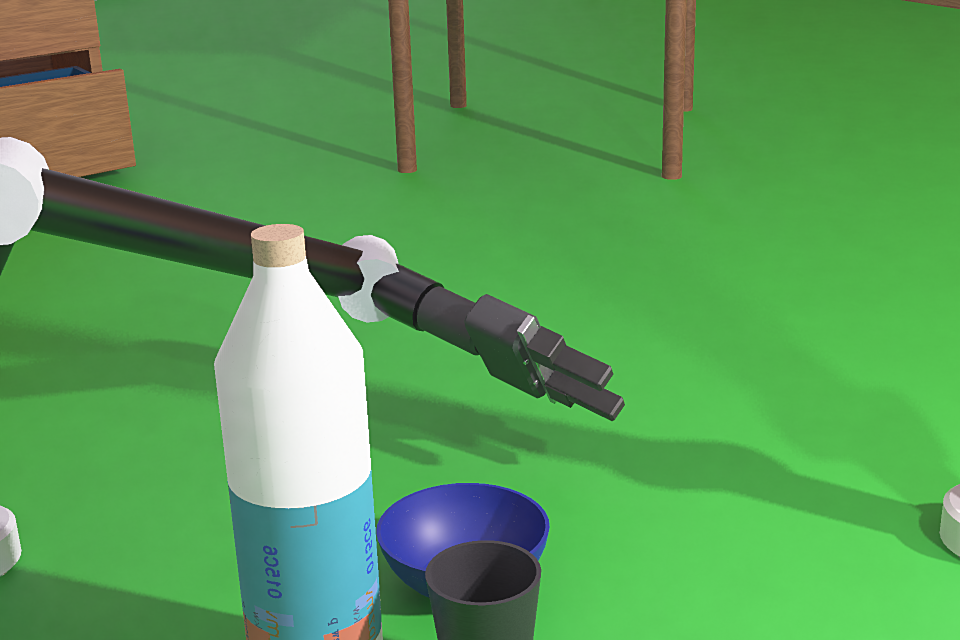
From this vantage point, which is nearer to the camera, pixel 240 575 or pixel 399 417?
pixel 240 575

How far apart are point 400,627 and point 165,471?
316mm

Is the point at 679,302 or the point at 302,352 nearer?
the point at 302,352

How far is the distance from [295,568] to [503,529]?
0.247 metres

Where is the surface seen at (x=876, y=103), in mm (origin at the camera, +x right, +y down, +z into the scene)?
(654, -357, 2250)

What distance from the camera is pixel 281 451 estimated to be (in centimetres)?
78.7

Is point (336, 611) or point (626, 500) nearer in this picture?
point (336, 611)

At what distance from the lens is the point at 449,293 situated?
45.30 inches

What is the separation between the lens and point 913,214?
172.8cm

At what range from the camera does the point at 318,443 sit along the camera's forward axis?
2.592 ft

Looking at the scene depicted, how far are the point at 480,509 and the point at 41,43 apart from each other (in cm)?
120.9

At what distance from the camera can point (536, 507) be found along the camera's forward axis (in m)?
1.005

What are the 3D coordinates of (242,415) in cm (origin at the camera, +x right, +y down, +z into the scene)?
(-13.7, 5.5, 78.6)

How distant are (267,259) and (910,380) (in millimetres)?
742

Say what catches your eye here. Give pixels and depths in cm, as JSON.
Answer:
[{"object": "bowl", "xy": [455, 523], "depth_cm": 103.7}]

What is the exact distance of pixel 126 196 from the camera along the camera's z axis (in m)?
0.993

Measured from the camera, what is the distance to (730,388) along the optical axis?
128.3 cm

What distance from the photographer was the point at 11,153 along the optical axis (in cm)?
92.6
